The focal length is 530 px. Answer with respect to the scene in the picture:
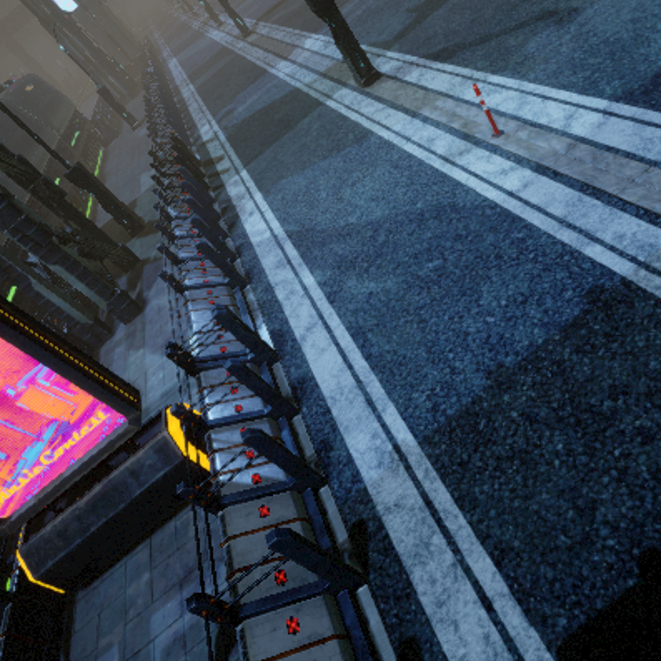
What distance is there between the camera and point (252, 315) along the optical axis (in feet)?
30.3

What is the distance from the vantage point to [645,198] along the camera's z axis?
5839mm

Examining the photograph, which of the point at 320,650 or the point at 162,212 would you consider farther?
the point at 162,212

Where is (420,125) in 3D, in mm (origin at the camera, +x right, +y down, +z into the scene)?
(1787, -4059, 10104)

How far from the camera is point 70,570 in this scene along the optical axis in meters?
7.20

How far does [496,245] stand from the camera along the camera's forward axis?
22.4 ft

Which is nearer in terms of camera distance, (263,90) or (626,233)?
(626,233)

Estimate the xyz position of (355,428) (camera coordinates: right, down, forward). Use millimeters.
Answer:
(309, 1132, 6413)

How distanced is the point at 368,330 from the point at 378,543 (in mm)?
2834

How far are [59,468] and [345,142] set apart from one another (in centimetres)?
832

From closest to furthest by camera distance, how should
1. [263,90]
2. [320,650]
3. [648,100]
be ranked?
[320,650] → [648,100] → [263,90]

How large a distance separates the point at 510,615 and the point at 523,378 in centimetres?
214

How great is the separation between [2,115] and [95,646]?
22.9m

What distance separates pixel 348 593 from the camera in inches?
200

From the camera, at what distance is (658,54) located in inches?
284

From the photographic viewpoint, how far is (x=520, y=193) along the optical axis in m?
7.17

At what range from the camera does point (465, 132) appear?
8.93 m

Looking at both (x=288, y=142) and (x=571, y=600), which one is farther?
(x=288, y=142)

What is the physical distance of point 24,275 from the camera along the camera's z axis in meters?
10.9

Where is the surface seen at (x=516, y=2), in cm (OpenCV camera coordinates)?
(415, -730, 1099)

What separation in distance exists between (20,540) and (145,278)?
7.26 m

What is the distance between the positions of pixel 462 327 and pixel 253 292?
15.1 feet

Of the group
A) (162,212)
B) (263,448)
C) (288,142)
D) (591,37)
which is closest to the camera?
(263,448)
